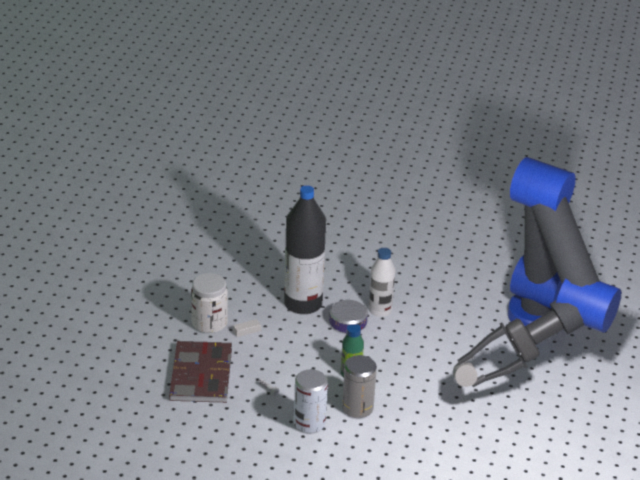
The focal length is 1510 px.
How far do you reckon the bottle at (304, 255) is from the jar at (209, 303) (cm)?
23 cm.
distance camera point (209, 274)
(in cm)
331 cm.
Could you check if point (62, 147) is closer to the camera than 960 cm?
Yes.
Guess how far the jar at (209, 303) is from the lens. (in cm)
327 cm.
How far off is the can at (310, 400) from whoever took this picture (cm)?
302 cm.
